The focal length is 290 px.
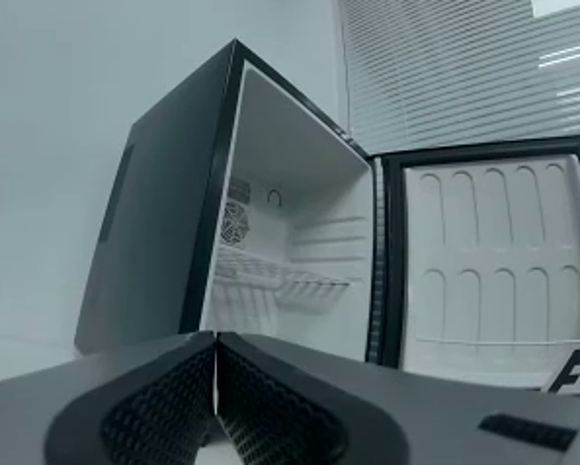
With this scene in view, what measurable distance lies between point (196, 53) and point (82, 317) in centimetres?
77.0

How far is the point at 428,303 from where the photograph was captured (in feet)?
1.732

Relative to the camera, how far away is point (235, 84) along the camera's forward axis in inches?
12.97

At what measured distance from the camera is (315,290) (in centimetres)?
63.5

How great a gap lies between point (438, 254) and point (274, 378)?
534mm

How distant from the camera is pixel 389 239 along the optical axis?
0.573 metres

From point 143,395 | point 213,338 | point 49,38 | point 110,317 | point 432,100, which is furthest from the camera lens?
point 432,100

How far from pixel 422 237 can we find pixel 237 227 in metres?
0.353

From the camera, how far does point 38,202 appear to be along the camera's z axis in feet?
1.395

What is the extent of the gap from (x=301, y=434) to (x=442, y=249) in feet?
1.772

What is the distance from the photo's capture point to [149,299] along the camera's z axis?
303 mm

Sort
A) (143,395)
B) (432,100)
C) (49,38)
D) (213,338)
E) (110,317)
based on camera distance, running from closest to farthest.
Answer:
1. (143,395)
2. (213,338)
3. (110,317)
4. (49,38)
5. (432,100)

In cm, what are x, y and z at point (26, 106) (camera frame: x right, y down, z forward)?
(-51.1, -24.1, 39.5)

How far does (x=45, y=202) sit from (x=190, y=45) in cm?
61.6

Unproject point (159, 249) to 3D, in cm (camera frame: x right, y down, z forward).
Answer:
(-14.9, 2.2, 31.8)

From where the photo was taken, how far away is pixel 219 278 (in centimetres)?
55.9

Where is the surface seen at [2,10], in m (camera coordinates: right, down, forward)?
(-0.590, -0.469, 0.323)

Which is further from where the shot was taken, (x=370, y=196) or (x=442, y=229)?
(x=370, y=196)

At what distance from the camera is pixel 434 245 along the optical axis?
547 mm

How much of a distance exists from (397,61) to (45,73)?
947 mm

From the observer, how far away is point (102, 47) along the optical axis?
20.38 inches

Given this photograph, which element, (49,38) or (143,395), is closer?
(143,395)

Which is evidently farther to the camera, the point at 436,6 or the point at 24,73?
the point at 436,6
